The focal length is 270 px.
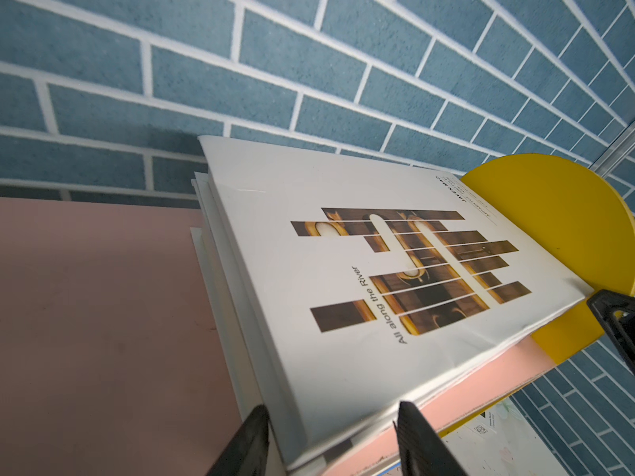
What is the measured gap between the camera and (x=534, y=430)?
2.270 ft

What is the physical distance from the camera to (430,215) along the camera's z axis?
0.663 feet

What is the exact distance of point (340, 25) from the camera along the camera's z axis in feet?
0.824

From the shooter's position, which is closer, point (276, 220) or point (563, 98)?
point (276, 220)

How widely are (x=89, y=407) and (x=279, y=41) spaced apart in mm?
264

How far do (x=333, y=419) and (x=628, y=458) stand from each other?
0.963m

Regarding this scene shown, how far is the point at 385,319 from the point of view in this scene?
11.2 centimetres

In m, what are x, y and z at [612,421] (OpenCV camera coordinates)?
(0.715, 0.410, 0.569)

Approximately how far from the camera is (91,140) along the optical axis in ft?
0.783

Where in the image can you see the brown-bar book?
(373, 268)

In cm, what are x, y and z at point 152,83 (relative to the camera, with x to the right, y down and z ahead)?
(-13.0, -11.3, 23.0)

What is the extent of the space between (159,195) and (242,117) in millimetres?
113

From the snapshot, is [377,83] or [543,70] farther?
[543,70]

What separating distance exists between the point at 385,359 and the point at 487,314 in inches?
3.07

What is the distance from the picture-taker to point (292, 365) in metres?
0.084

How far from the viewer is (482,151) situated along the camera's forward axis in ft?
1.415

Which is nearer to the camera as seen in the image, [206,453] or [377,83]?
[206,453]

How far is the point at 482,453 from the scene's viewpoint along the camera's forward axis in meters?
0.561
